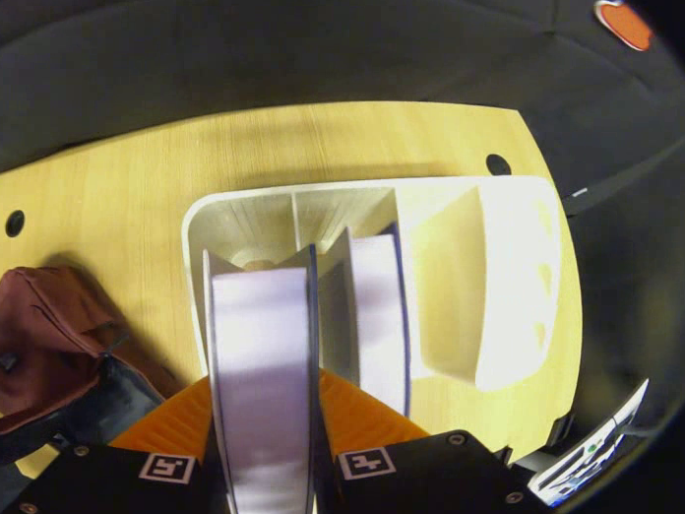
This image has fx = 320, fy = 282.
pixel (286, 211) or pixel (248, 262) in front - pixel (286, 211)
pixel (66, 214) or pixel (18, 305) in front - pixel (18, 305)
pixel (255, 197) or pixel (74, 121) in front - pixel (255, 197)
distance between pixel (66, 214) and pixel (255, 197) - 37.6 cm
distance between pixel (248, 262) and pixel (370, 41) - 31.5 cm
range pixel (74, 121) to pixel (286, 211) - 30.8 cm
